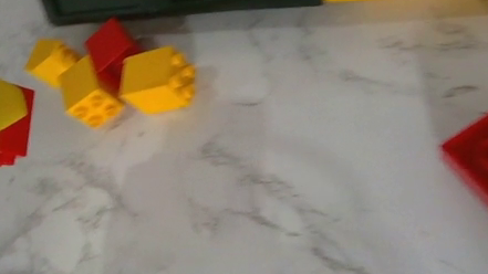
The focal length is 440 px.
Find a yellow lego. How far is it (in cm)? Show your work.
Pixel: (158, 75)
Edge pixels: (122, 80), (194, 80)
Size in the image = 194 - 122 = 72 px
Physical size ~ 5.0 cm
Depth = focal length * physical size / size in the image = 440 * 5.0 / 72 = 30.6 cm
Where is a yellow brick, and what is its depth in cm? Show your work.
Pixel: (90, 103)
Edge pixels: (67, 70), (104, 122)
Size in the image = sqrt((104 - 67)**2 + (122 - 70)**2) = 64 px
Physical size ~ 4.9 cm
Depth = focal length * physical size / size in the image = 440 * 4.9 / 64 = 33.7 cm
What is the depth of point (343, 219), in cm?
22.8
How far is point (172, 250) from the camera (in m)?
0.271
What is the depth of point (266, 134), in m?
0.269
